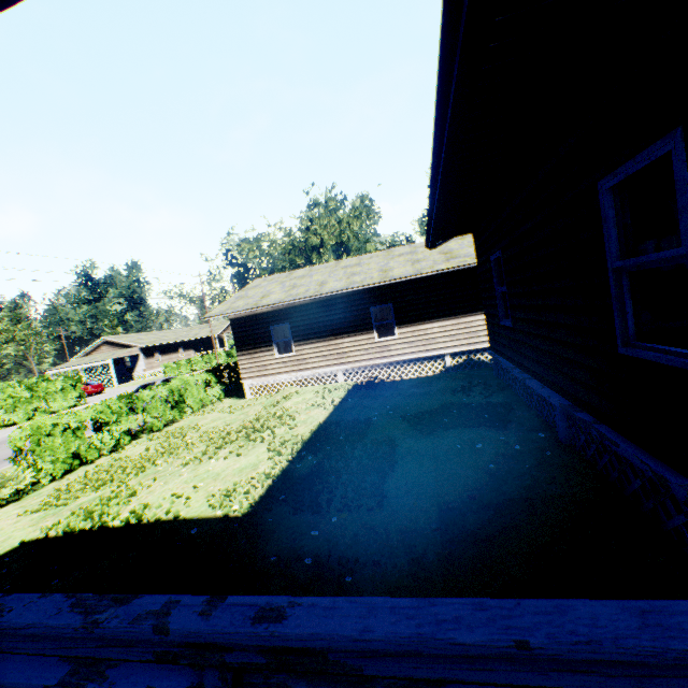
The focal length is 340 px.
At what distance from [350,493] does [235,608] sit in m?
4.28

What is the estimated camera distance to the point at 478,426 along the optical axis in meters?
6.54

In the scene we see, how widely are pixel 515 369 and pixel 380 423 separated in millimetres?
3096

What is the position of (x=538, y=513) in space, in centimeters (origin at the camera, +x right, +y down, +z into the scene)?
(212, 185, 376)

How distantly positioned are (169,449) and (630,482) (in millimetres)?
11246

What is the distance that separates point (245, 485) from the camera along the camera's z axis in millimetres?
5699

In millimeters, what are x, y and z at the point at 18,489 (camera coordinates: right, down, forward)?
(-8944, 4006, 9461)

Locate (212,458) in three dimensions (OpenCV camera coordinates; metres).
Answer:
(-2.86, 2.48, 7.46)

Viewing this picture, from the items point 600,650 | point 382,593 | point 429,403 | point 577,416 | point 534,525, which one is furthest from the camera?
point 429,403

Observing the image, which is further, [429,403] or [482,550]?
[429,403]

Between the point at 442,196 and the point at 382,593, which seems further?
the point at 442,196

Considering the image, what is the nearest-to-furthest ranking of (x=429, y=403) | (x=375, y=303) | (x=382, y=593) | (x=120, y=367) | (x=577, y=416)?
(x=382, y=593) < (x=577, y=416) < (x=429, y=403) < (x=375, y=303) < (x=120, y=367)

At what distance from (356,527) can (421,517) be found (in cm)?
79

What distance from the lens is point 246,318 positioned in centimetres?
1708

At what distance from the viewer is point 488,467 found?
495cm

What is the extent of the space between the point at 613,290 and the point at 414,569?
321cm

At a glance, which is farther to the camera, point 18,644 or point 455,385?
point 455,385

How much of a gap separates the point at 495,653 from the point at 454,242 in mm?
18607

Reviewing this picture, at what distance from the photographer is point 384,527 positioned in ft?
13.1

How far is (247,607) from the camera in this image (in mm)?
878

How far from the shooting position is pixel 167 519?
16.9 feet

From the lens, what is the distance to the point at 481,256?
9.16 metres

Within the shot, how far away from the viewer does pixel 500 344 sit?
28.1 feet
